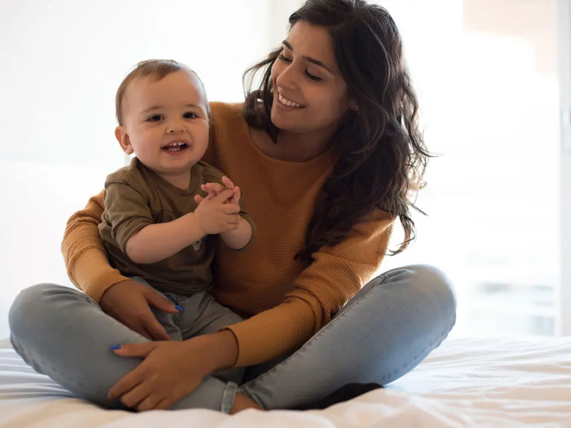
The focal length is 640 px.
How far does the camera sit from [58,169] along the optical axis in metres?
2.20

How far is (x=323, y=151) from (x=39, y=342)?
2.54 feet

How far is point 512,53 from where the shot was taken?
2.92 m

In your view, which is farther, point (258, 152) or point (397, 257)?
point (397, 257)

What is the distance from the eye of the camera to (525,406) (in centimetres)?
102

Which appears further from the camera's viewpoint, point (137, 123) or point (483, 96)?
point (483, 96)

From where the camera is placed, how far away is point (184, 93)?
3.90ft

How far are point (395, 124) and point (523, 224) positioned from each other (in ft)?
5.39

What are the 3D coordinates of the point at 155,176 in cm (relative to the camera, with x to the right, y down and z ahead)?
(-25, -7, 123)

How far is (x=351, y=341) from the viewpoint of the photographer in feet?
3.52

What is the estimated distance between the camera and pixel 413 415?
89 cm

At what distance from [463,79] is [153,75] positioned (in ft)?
7.22

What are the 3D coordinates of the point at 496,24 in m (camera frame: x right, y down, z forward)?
(0.98, -0.88, 2.97)

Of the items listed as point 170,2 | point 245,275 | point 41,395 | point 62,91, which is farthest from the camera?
point 170,2

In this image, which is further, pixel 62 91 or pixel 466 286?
pixel 466 286

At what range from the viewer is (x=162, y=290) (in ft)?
3.96

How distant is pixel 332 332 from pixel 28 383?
21.8 inches

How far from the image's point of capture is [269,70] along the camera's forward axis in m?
1.55

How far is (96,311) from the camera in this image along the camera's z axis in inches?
39.7

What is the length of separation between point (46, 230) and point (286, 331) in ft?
4.20

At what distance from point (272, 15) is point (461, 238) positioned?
1642 mm

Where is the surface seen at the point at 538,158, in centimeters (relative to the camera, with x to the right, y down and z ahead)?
(111, -24, 281)

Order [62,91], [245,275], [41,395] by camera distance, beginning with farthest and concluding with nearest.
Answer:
[62,91] → [245,275] → [41,395]
